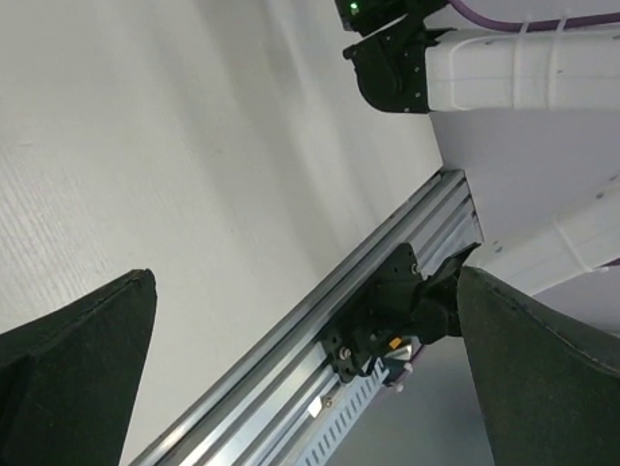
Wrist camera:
**I'm wondering how far the surface at (73, 201) is from the surface at (73, 248). Tell me briefly.**
roughly 3.3 centimeters

**camera to the surface at (492, 98) distance pls
Tell me briefly.**
Roughly 40.5 centimeters from the viewpoint.

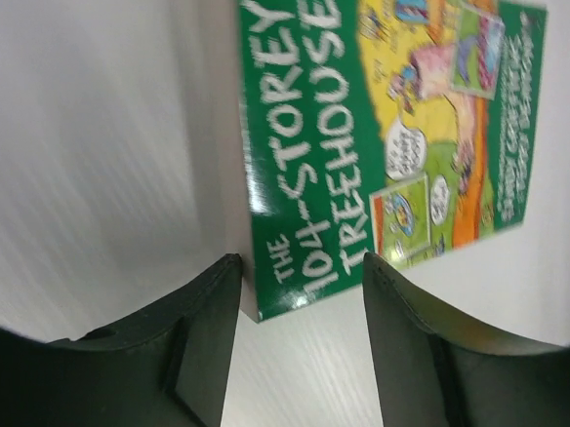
**I'm wondering how far the surface at (8, 69) is from the surface at (328, 339). Tell me briefly.**
roughly 17.3 centimeters

**camera to the surface at (15, 86) distance pls
Tell me briefly.**
Roughly 11.3 centimeters from the viewpoint.

